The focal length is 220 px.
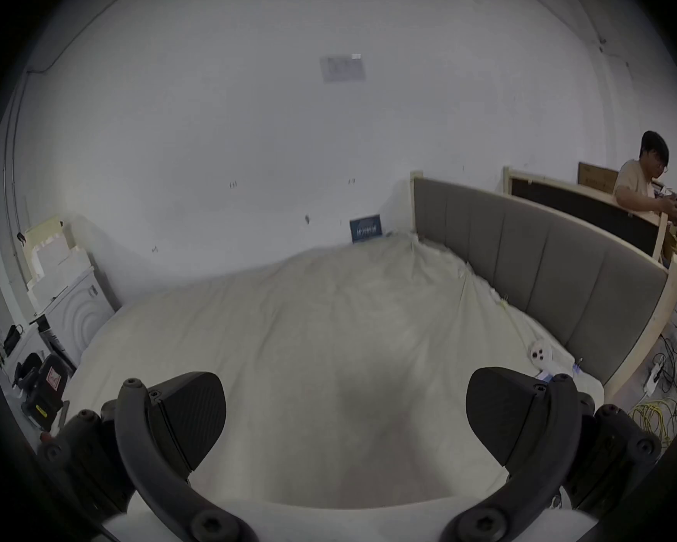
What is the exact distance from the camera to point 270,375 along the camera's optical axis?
514 millimetres

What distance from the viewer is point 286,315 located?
0.719 metres

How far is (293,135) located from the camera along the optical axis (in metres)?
0.937

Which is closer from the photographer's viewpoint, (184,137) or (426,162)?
(184,137)

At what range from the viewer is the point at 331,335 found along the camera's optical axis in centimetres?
60.5

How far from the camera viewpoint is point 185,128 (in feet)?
2.603

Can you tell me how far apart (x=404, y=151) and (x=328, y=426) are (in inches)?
48.97

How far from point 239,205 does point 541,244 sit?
1.244 metres

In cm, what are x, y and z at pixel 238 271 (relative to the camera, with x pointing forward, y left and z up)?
(119.8, 58.5, -0.6)

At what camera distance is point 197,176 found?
0.928 meters

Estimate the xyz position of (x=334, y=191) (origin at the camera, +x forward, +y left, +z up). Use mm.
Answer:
(1102, 22, 414)

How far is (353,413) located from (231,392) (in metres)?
0.317

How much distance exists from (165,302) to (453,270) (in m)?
1.377

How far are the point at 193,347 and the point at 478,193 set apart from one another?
109.8cm

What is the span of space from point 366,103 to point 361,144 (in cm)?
22.9

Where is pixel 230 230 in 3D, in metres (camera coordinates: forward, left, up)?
(1.090, 0.586, 0.216)

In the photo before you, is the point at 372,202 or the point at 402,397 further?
the point at 372,202

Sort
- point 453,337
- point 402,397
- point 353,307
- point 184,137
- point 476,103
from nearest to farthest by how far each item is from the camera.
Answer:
point 402,397
point 453,337
point 353,307
point 184,137
point 476,103

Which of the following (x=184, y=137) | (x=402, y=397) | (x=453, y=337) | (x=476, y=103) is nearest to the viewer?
(x=402, y=397)

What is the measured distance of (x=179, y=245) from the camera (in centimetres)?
106.1

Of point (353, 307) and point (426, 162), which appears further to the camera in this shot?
point (426, 162)

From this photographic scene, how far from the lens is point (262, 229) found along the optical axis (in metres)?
1.123

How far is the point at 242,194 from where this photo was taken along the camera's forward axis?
102.1 cm
